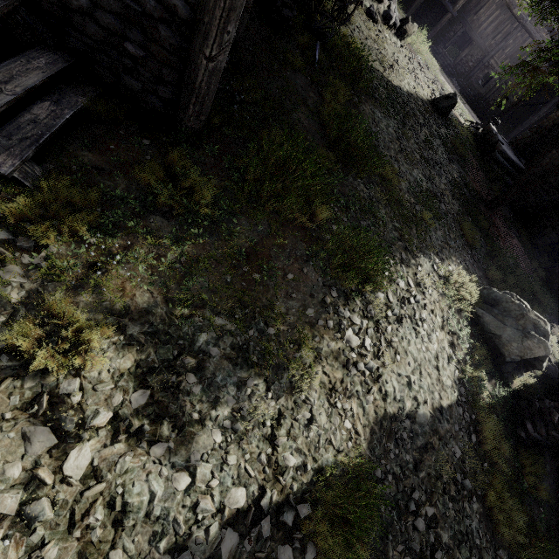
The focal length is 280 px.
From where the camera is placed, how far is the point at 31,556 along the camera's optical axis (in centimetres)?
223

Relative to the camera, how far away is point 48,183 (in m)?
3.62

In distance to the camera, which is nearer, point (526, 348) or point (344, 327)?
point (344, 327)

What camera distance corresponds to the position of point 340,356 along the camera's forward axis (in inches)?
179

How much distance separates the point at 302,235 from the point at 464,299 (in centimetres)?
511

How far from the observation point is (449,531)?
14.4 feet

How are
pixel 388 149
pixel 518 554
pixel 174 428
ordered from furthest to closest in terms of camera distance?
pixel 388 149
pixel 518 554
pixel 174 428

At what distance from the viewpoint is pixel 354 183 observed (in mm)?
6805

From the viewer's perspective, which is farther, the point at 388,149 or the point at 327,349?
the point at 388,149

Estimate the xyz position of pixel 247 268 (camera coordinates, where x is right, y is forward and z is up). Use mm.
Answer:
(-499, 4375, 171)

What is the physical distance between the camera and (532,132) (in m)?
17.4

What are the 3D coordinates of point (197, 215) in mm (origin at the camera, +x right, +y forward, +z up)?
(-1254, 4293, 986)

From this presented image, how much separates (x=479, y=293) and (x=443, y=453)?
4522mm

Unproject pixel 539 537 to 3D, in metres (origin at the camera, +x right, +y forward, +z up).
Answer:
(5.10, 5.48, -5.06)

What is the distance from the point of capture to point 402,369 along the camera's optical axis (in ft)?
16.8

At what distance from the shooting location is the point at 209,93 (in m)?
4.43

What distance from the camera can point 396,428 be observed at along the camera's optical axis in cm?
459

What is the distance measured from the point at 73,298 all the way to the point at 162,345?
1.11 meters

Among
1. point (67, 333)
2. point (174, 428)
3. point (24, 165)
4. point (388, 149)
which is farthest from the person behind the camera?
point (388, 149)

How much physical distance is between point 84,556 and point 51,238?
316 centimetres

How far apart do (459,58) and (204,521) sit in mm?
34138

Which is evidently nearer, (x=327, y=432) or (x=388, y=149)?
(x=327, y=432)

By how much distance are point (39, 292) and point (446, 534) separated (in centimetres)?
659
